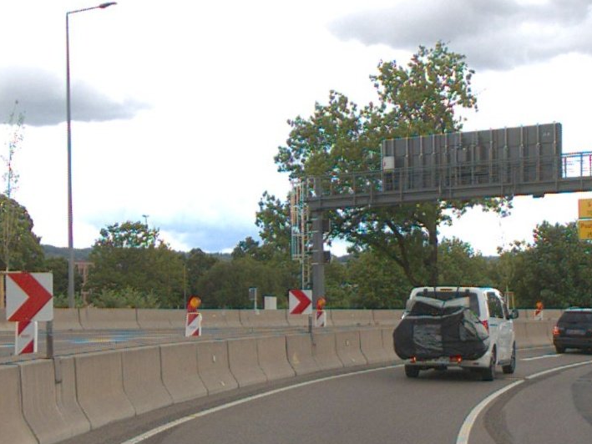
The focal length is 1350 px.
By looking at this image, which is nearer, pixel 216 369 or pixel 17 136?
pixel 216 369

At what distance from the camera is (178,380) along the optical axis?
19800 millimetres

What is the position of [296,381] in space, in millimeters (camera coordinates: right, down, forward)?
(-4, 2854, 25204)

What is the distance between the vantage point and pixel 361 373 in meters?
28.8

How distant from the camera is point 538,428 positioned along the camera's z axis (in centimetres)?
1764

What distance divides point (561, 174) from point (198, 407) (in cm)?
4173

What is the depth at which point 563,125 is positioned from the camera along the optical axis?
58492 mm

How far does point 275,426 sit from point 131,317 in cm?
3479

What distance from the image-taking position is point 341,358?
102 ft

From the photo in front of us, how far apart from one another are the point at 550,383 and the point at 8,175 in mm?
26220

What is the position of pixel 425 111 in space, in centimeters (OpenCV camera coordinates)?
(731, -591, 7670)

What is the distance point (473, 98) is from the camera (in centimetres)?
7906

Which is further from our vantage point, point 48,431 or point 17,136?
point 17,136

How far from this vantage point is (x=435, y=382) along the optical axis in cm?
2648

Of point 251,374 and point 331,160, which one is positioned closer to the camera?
point 251,374

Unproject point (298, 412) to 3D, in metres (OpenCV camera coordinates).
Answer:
(0.04, 2.54, 18.71)

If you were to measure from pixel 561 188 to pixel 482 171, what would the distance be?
187 inches

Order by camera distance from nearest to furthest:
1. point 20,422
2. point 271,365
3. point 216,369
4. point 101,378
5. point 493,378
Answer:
point 20,422 < point 101,378 < point 216,369 < point 271,365 < point 493,378

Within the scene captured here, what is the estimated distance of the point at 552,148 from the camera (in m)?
58.3

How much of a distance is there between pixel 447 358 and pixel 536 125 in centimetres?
3418

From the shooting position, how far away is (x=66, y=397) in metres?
14.7

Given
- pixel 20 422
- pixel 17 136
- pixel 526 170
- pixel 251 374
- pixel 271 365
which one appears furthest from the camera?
pixel 526 170

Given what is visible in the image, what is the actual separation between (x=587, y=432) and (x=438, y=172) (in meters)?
44.7
